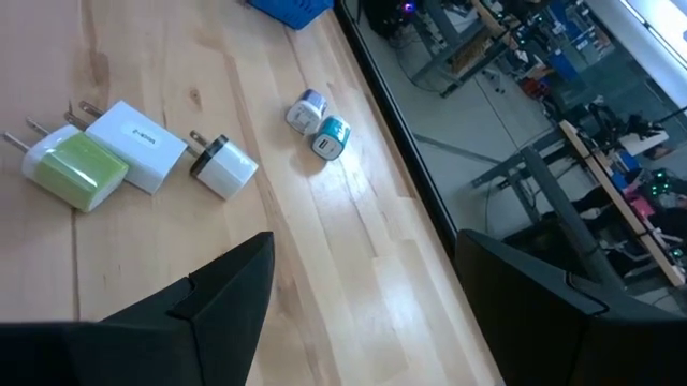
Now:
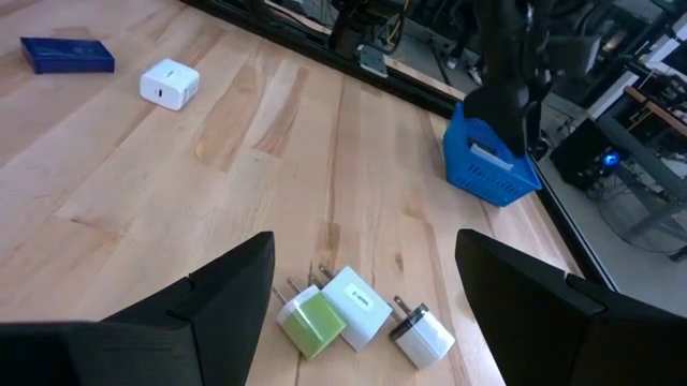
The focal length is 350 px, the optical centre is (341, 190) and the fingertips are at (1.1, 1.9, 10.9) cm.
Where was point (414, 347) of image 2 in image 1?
[217, 179]
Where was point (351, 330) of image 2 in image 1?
[138, 172]
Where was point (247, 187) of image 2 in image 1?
out of view
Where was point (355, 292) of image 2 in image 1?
[136, 130]
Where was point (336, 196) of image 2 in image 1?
[95, 18]
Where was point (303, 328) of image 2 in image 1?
[65, 177]
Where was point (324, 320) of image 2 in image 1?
[94, 164]
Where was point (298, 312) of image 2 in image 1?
[52, 159]
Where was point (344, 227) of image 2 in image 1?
[114, 58]
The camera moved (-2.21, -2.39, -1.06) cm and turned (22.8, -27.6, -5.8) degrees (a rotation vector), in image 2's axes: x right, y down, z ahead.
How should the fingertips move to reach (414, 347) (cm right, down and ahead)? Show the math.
In image 1: (217, 179)
Lens distortion: small
Without the rotation = (217, 179) rotated by (-22.8, 27.6, 5.8) degrees = (385, 320)
Disparity in x = 385 - 414 = -29 px
Pixels from centre = 385 - 341 = 44 px
Depth = (focal length × move right - pixels from centre × move ahead) / disparity = (350 × (-2.21) - 44 × (-1.06)) / (-29) = (-773.5 - (-46.64)) / (-29) = -726.86 / (-29) = 25.1 cm
Right of the camera ≈ 5.3 cm
Down from the camera ≈ 11.4 cm
Offset = (right, down, depth) - fingertips = (5.3, 11.4, 25.1) - (1.1, 1.9, 10.9) = (4.2, 9.5, 14.2) cm
Would closing now pinch that exact spot? no
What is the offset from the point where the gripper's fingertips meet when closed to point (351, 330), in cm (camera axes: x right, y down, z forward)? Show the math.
In image 1: (138, 172)
Lens distortion: small
Without the rotation = (138, 172) rotated by (-22.8, 27.6, 5.8) degrees = (318, 300)
Disparity in x = 318 - 351 = -33 px
Pixels from centre = 318 - 341 = -23 px
Depth = (focal length × move right - pixels from centre × move ahead) / disparity = (350 × (-2.21) - (-23) × (-1.06)) / (-33) = (-773.5 - 24.38) / (-33) = -797.88 / (-33) = 24.2 cm
Right of the camera = (x - centre x) × depth / focal length = (351 - 341) × 24.2 / 350 = 0.7 cm
Down from the camera = (y - centre y) × depth / focal length = (330 - 190) × 24.2 / 350 = 9.7 cm
Offset = (right, down, depth) - fingertips = (0.7, 9.7, 24.2) - (1.1, 1.9, 10.9) = (-0.4, 7.8, 13.3) cm
Would closing now pinch that exact spot? no
